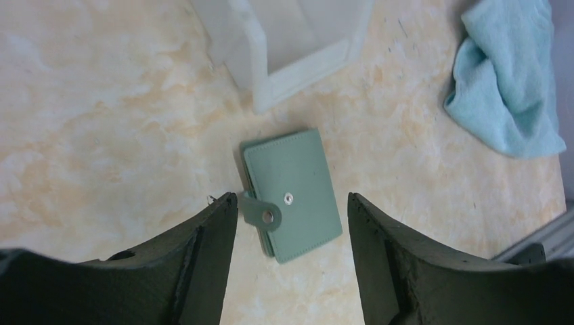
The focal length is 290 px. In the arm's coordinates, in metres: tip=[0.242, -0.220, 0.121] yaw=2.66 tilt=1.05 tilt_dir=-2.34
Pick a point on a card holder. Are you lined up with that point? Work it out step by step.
Card holder: at (288, 204)
Spot straight below the gripper: (232, 198)
Gap right in the picture ≈ 0.046 m
Gap up in the picture ≈ -0.005 m
Picture right, in the arm's axes = (cos(yaw), sin(yaw)) = (cos(2.66), sin(2.66)) = (-0.886, 0.463)
Picture up, in the arm's axes = (-sin(yaw), cos(yaw)) = (-0.463, -0.886)
Move = gap right * picture right + gap up * picture up = 0.046 * (-0.886, 0.463) + (-0.005) * (-0.463, -0.886) = (-0.038, 0.026) m
Target = tip + move = (0.242, -0.220) + (-0.038, 0.026) = (0.204, -0.194) m
Distance to move = sqrt((-0.038)^2 + 0.026^2) = 0.046 m
Lined up (within 0.02 m)? 0.046 >= 0.02, so no
